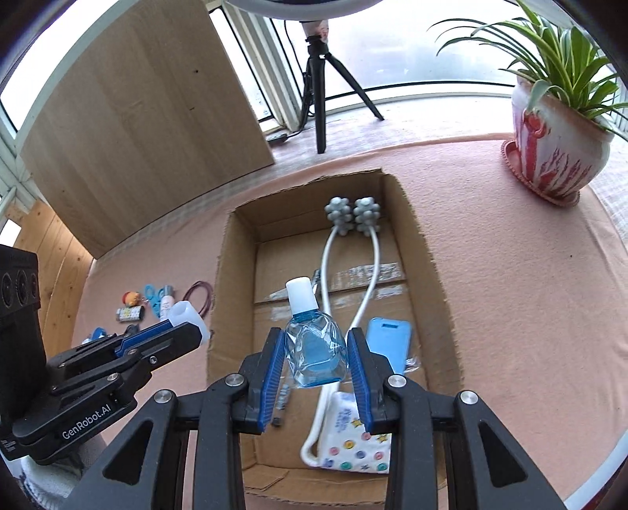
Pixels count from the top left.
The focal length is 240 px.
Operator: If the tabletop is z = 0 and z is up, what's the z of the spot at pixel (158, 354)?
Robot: Its height is 11.9 centimeters.
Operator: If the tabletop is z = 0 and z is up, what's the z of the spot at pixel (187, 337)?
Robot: Its height is 10.2 centimeters.
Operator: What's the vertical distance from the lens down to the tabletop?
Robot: The camera is at 21.1 centimeters.
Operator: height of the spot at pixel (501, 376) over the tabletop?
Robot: It's 0.0 centimeters up.
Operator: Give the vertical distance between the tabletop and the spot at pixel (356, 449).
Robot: It's 4.8 centimeters up.
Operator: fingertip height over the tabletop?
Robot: The drop is 8.5 centimeters.
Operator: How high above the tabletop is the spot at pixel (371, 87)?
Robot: Its height is 3.1 centimeters.
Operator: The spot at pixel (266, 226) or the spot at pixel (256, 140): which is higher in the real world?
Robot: It's the spot at pixel (256, 140).
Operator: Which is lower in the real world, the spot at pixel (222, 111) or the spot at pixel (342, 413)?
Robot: It's the spot at pixel (342, 413).
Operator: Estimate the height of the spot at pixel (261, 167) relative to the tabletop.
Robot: It's 0.0 centimeters up.
